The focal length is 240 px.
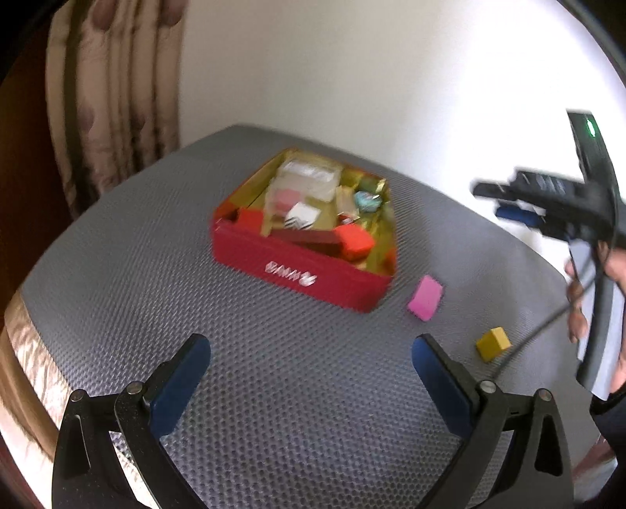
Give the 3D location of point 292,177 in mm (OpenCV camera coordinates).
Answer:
(-27, -126, 326)

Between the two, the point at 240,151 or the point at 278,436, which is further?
the point at 240,151

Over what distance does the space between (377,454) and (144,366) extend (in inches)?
7.52

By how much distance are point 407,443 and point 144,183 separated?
18.21 inches

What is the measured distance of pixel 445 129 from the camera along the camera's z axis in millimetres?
422

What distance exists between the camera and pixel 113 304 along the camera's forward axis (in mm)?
165

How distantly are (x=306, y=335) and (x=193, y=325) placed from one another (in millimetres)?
97

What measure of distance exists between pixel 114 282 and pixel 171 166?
9.91 inches

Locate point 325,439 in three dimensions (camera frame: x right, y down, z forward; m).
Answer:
(0.010, 0.124, 0.137)

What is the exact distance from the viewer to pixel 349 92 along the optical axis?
1.448ft

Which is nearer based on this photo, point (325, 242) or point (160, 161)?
point (325, 242)

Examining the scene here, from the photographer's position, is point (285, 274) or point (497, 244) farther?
point (497, 244)

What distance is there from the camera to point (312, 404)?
0.155m

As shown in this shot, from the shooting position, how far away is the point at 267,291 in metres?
0.219

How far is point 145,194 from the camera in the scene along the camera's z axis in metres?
0.278

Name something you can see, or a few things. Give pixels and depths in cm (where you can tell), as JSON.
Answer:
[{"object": "red tin", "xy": [297, 270], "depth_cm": 21.1}, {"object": "yellow cube", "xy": [493, 343], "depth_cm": 20.5}, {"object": "patterned curtain", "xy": [110, 110]}, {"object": "mat", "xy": [274, 411], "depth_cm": 14.6}, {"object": "black cable", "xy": [536, 333]}, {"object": "pink block", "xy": [425, 298], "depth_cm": 24.0}]

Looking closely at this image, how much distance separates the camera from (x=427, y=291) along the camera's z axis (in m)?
0.247

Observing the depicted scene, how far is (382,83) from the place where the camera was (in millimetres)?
404
